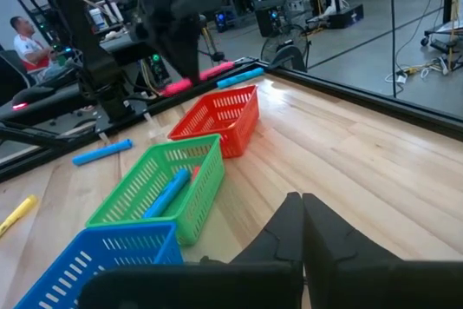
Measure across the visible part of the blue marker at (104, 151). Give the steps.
Actual size ~ 12.4 cm
Edge pixels: (73, 162), (132, 142)
Size in pixels = sqrt((132 - 73)**2 + (162 - 142)**2) = 62 px
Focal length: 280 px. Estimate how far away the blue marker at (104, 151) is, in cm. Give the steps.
Depth = focal length * actual size / size in pixels = 280 * 12.4 / 62 = 56.0 cm
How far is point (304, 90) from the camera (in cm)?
57.2
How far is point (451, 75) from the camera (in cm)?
225.3
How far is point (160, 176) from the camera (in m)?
0.406
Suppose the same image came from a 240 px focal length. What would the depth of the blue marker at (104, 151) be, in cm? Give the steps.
Depth = focal length * actual size / size in pixels = 240 * 12.4 / 62 = 48.0 cm
